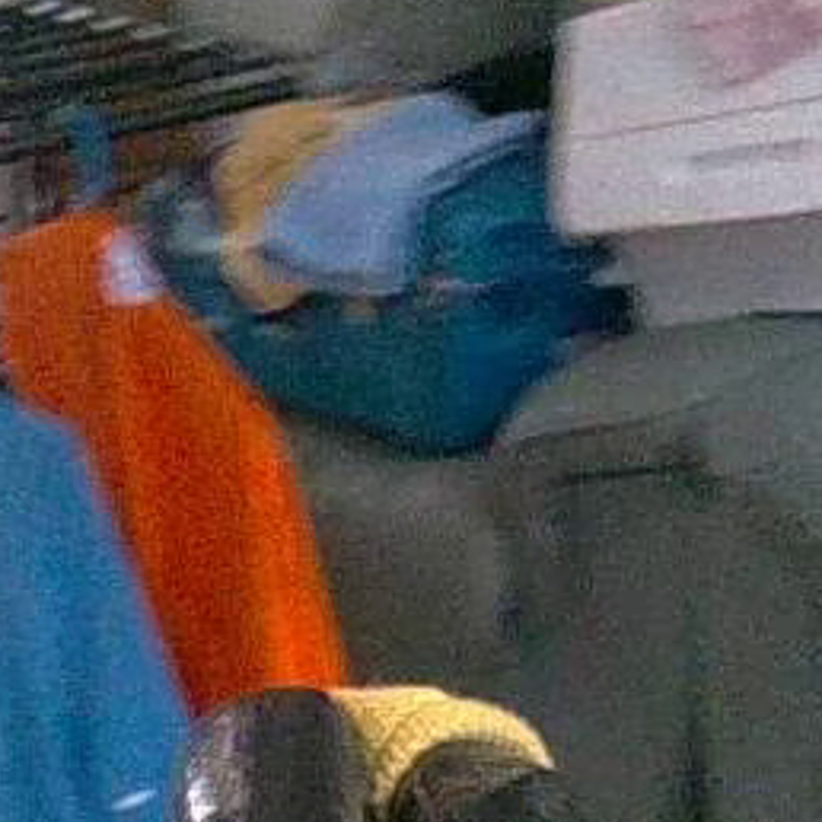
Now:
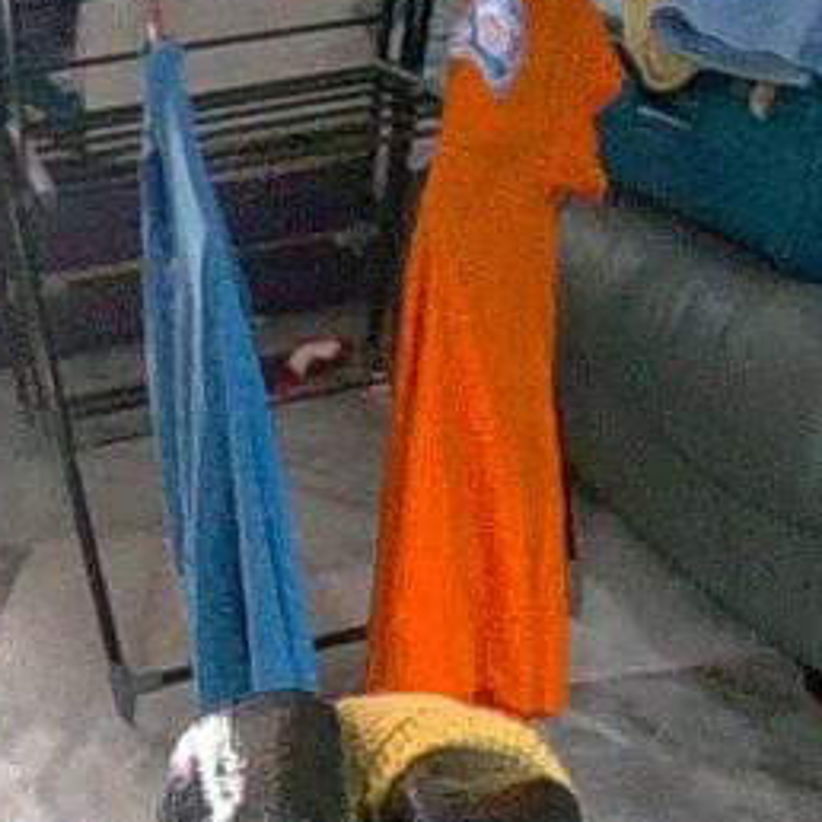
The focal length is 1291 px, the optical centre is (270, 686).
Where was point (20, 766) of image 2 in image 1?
out of view
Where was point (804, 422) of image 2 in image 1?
[458, 580]
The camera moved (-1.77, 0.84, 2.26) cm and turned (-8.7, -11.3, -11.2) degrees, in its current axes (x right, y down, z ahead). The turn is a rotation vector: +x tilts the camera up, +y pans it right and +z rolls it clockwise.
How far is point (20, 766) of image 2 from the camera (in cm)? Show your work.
Same point in image 1: out of view, so can't triangulate
Depth ≈ 127.0 cm
